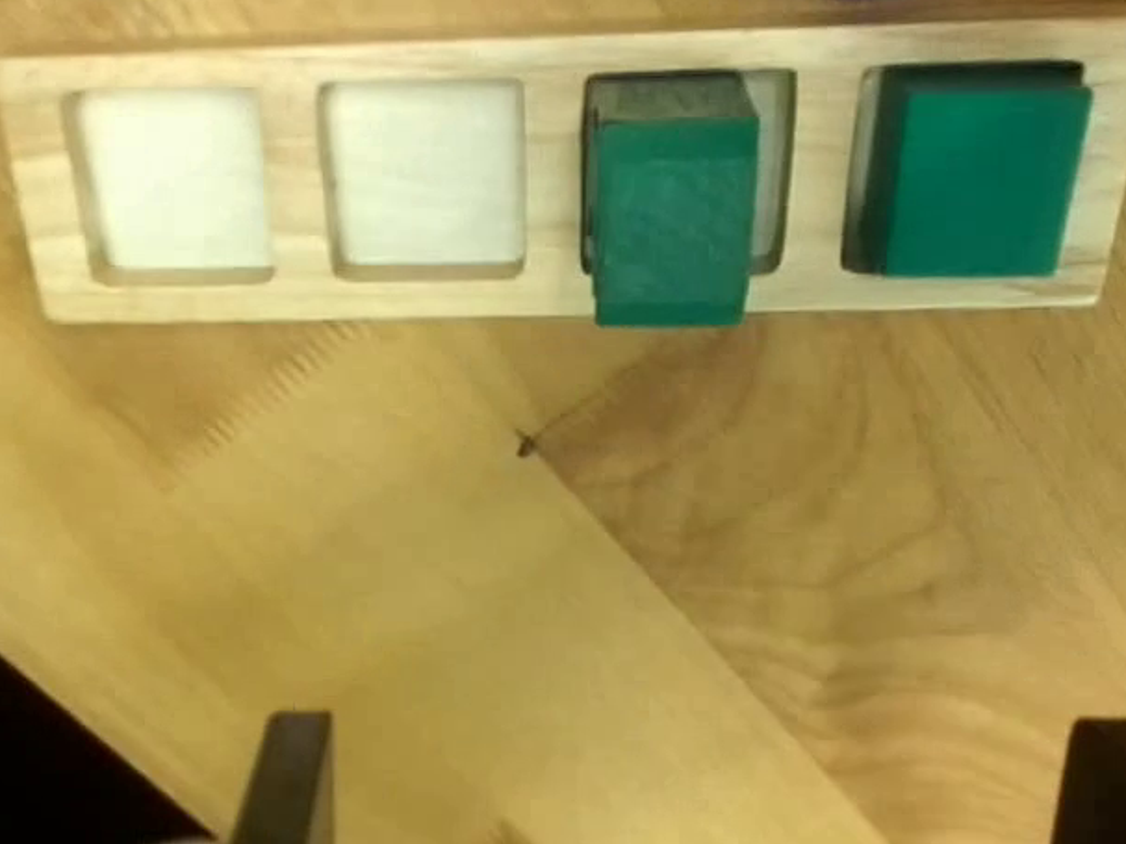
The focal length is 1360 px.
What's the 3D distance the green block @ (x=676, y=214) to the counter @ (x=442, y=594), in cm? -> 12.8 cm.
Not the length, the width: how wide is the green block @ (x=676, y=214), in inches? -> 1.1 in.
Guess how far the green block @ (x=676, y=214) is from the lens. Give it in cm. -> 23.1 cm.
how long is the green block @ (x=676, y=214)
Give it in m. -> 0.043 m.
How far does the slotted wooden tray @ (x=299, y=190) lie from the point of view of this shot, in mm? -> 270 mm.
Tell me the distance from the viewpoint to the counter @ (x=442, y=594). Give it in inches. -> 13.1 in.
